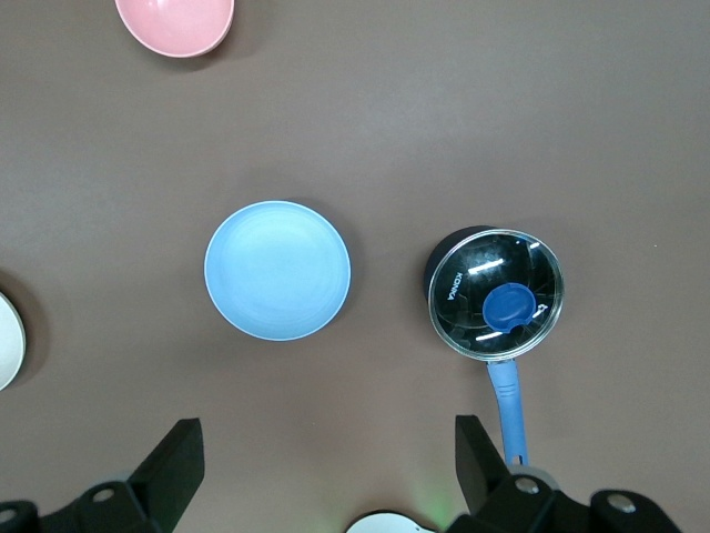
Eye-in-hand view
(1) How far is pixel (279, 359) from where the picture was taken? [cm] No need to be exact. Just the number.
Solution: 63
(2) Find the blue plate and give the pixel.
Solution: (276, 271)
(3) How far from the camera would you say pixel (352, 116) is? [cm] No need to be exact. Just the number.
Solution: 57
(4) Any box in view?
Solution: Nope
